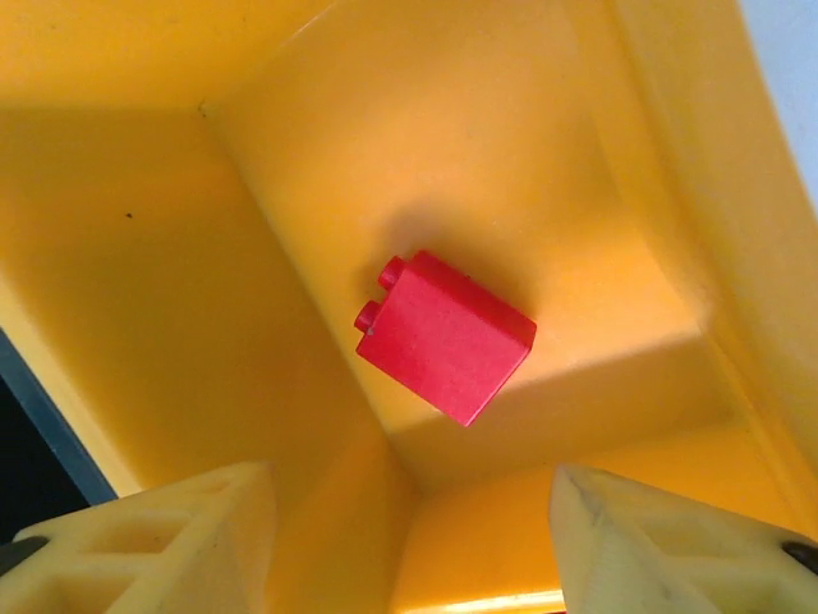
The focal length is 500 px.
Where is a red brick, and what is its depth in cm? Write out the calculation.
Pixel: (444, 335)
Edge pixels: (385, 297), (507, 380)
Size in pixels = √((507 − 385)² + (380 − 297)²) = 148 px
Actual size ≈ 3.8 cm
Depth = focal length × actual size / size in pixels = 500 × 3.8 / 148 = 12.8 cm
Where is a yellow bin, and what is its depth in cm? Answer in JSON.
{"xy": [257, 192], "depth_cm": 15.2}
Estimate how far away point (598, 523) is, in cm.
7.2
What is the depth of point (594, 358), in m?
0.137
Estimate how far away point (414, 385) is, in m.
0.137
